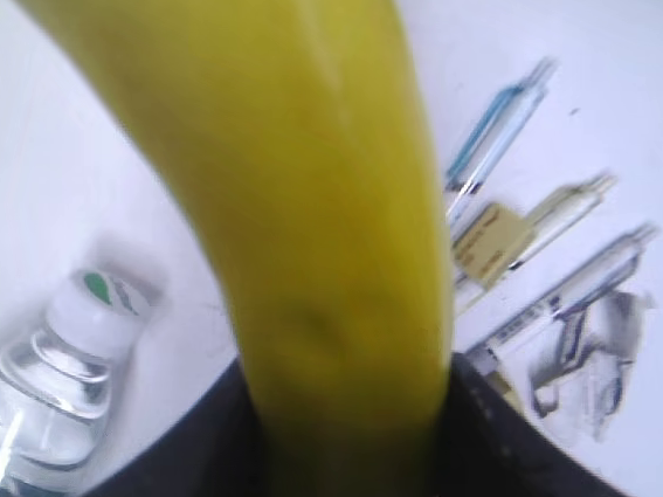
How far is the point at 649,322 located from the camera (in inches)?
12.26

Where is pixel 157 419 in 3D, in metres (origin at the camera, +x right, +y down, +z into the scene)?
(-0.082, 0.080, 0.276)

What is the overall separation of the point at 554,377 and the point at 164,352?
0.664 ft

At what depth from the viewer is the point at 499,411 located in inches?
3.65

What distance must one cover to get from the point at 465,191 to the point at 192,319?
0.141 m

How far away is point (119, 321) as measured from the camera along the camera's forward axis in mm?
258

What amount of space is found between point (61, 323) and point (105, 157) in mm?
74

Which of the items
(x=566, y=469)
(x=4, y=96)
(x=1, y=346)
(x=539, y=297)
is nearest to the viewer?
(x=566, y=469)

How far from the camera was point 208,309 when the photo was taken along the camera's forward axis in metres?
0.266

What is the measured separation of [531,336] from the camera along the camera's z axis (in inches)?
11.85

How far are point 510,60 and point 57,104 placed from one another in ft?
0.634

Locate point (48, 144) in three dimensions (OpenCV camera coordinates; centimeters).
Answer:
(-11.4, -4.2, 23.4)

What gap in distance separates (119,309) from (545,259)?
0.673 feet

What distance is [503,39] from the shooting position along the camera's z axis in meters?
0.254

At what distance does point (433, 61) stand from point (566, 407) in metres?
0.200

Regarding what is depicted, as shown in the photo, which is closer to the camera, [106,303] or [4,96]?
[4,96]

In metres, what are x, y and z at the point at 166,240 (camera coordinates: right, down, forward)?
(-0.072, -0.004, 0.254)

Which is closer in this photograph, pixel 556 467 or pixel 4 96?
pixel 556 467

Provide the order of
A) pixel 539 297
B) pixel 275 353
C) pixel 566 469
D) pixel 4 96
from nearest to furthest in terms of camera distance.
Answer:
1. pixel 566 469
2. pixel 275 353
3. pixel 4 96
4. pixel 539 297

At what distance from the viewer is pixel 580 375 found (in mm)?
313

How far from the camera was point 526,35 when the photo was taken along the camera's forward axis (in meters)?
0.256

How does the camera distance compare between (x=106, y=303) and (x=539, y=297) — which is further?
(x=539, y=297)

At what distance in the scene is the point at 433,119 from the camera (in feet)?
0.852
